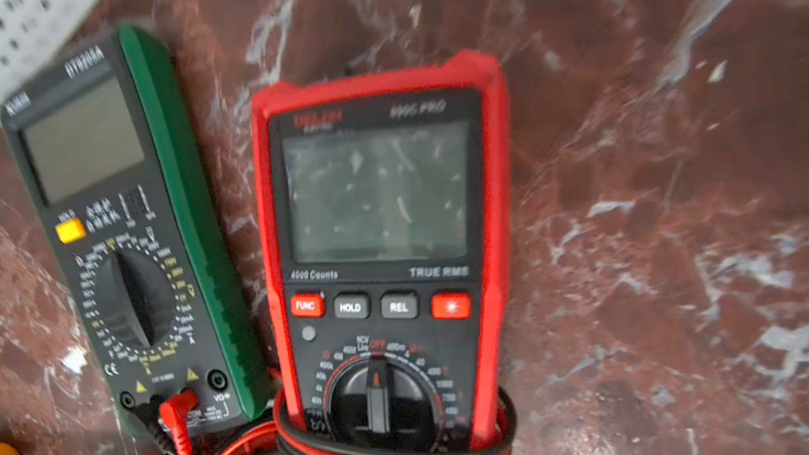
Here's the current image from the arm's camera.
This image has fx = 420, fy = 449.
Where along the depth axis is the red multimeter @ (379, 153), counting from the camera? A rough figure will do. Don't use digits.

thirteen centimetres

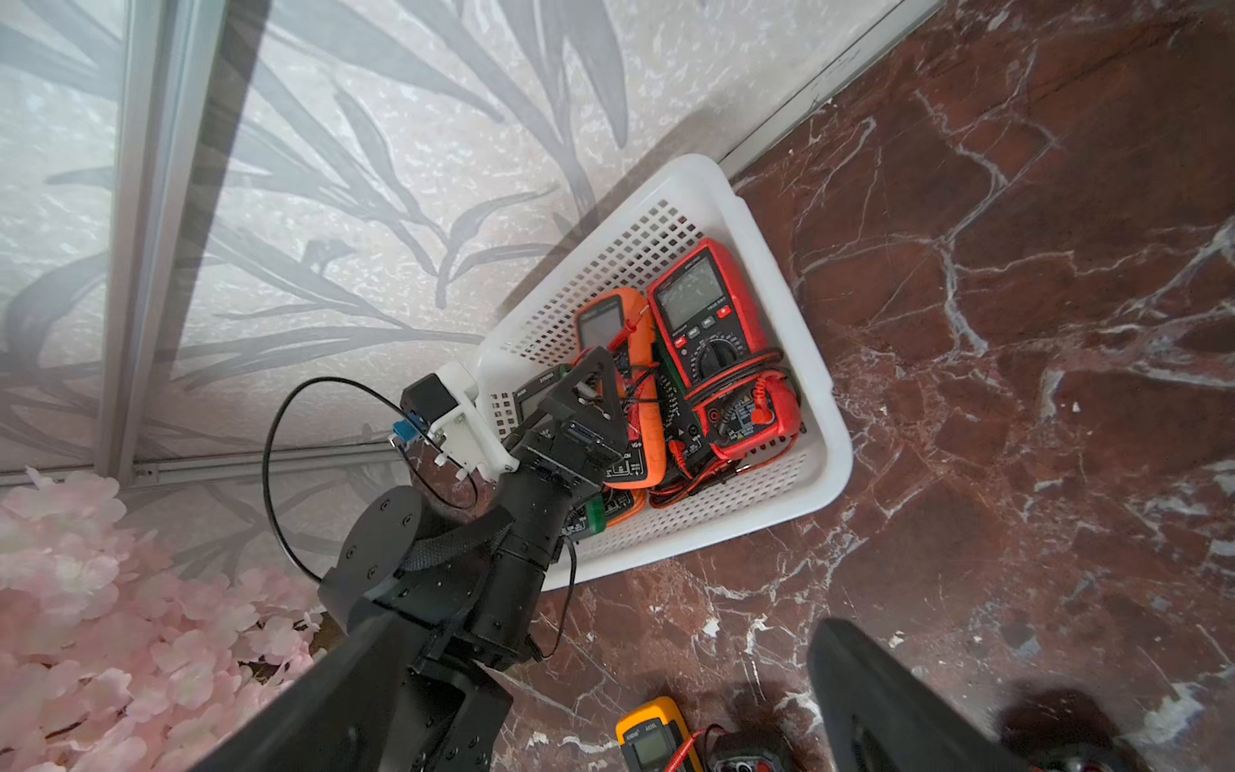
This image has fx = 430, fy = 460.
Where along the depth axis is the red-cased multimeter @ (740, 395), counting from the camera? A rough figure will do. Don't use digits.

thirty-five centimetres

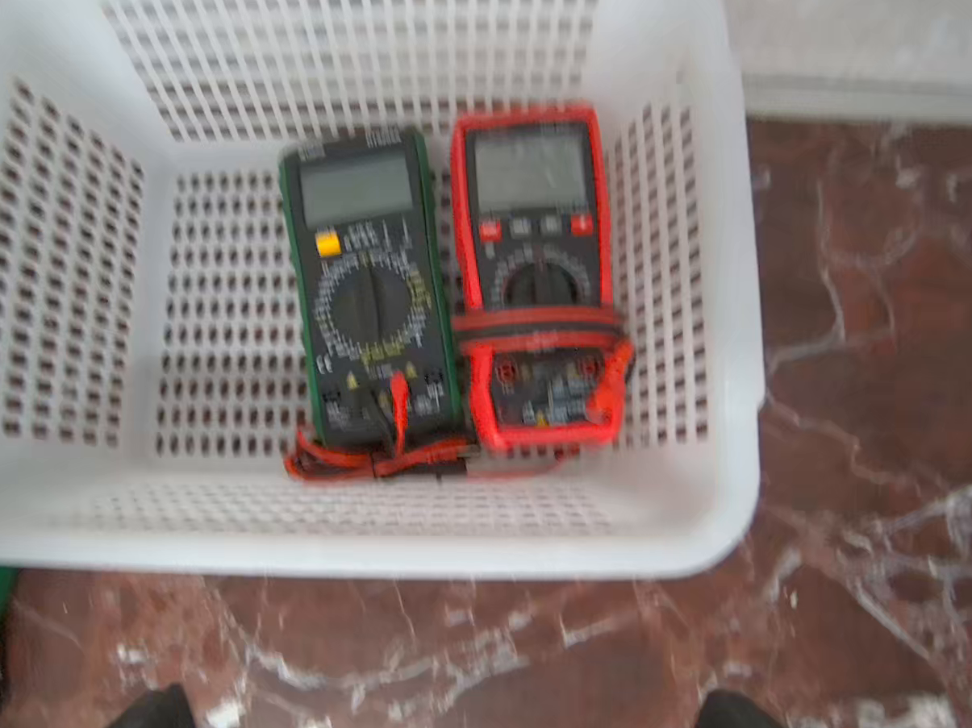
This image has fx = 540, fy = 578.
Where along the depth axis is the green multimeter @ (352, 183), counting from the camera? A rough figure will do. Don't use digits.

thirty-one centimetres

